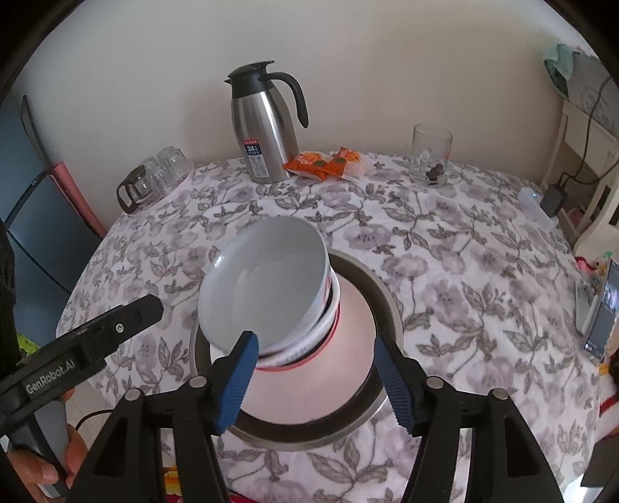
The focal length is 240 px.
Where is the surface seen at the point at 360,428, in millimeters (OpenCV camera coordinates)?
(52, 173, 220)

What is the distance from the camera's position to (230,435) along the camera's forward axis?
0.755ft

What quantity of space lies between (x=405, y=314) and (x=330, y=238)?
0.560 feet

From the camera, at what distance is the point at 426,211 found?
1.269 ft

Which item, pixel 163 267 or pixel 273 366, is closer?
pixel 273 366

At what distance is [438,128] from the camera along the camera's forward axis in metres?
0.37

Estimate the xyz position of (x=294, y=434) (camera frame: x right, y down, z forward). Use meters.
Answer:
(-0.017, 0.147, 0.179)

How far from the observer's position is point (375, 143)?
53.1 centimetres

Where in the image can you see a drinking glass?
[431,155]

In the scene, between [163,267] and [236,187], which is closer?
[163,267]

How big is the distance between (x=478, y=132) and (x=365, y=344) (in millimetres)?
584

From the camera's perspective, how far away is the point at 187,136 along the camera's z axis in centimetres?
59.6

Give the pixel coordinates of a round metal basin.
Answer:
[391, 310]

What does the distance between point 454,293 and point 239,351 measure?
11.92 inches

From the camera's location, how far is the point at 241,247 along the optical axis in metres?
0.20

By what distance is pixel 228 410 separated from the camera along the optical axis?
70 millimetres

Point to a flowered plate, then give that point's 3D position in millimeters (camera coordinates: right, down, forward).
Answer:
[348,348], at (34, 75, 224)

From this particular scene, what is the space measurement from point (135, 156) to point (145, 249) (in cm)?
56.7

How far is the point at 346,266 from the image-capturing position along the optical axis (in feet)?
0.90

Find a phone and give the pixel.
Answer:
[604,310]

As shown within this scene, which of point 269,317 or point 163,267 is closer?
point 269,317
